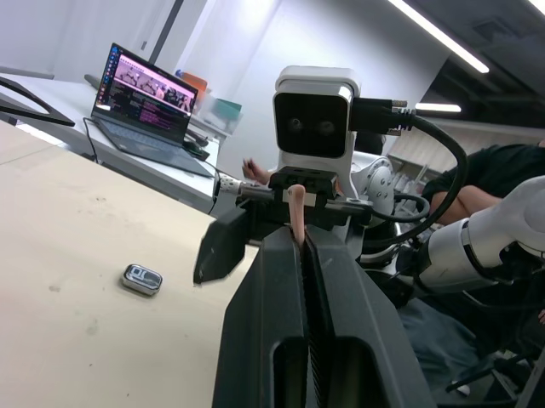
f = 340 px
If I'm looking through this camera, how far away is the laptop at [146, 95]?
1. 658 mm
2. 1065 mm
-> 2.
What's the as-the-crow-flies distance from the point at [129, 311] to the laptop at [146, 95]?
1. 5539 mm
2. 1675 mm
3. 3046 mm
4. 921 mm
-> 4.
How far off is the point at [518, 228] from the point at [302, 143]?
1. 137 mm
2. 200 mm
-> 2.
